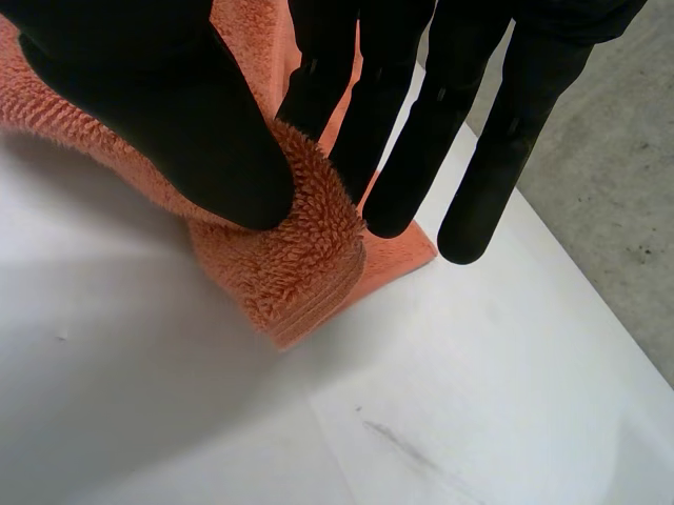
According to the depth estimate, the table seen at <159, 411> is 0.128 meters from the camera.
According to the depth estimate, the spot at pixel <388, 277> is 0.246 meters from the camera.
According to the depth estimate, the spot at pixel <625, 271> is 0.545 meters from the camera.
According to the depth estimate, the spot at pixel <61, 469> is 0.107 meters from the camera.
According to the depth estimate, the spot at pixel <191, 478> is 0.122 meters from the camera.
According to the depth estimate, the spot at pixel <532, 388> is 0.280 meters from the camera.
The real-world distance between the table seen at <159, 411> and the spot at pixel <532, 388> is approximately 0.247 meters.
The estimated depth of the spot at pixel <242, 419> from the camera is 0.143 meters.
